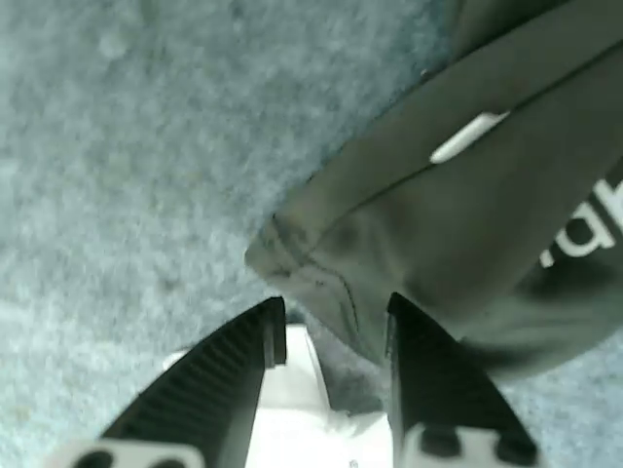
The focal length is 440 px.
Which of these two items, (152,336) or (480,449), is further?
(152,336)

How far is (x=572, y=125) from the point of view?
12.5 centimetres

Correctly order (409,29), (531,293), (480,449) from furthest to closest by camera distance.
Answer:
1. (531,293)
2. (409,29)
3. (480,449)

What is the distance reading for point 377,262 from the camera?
0.143 meters

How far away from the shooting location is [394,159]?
0.134 m

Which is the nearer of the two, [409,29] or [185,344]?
[409,29]

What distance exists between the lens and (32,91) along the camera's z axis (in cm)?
13.3

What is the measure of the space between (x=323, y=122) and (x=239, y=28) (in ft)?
0.114

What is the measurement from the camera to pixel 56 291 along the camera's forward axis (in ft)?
0.521

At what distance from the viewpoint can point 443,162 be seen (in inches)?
5.24

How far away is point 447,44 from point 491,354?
0.102 metres

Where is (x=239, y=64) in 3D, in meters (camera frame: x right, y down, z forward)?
(-0.020, -0.049, 0.127)

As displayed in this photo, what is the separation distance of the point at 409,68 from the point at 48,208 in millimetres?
123

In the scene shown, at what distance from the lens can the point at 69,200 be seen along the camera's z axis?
5.73 inches

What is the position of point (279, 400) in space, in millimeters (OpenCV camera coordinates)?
(-11, 58, 156)

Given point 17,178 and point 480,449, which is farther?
point 17,178

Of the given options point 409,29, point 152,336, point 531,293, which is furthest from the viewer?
point 152,336

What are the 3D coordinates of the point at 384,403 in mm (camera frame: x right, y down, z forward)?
(29, 66, 173)

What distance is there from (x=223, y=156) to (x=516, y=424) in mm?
105

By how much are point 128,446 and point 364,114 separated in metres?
0.102

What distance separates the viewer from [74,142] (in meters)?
0.138

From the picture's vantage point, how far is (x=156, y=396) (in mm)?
87

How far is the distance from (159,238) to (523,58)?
12.4cm
